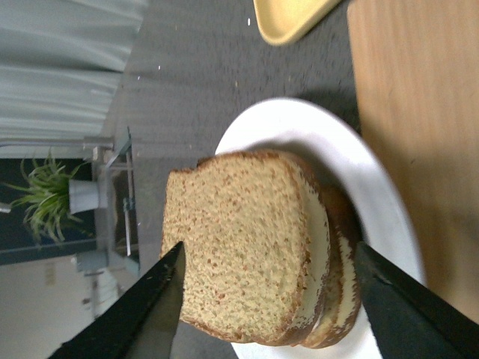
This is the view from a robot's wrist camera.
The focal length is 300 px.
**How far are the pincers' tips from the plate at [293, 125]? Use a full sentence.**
Measured at the fingertips, my distance to the plate at [293, 125] is 86 millimeters.

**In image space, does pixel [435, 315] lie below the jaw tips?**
Yes.

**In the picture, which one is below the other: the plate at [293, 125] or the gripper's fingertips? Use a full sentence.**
In the picture, the gripper's fingertips are below the plate at [293, 125].

